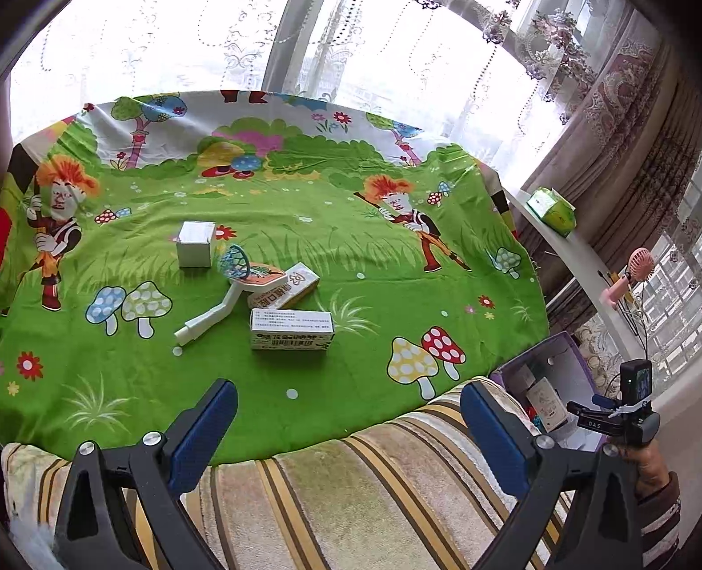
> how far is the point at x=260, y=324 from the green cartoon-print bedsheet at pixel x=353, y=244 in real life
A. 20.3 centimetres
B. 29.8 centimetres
A
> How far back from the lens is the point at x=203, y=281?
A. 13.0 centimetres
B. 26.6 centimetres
B
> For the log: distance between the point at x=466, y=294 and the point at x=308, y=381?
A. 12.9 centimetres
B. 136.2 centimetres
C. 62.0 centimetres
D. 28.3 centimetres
D
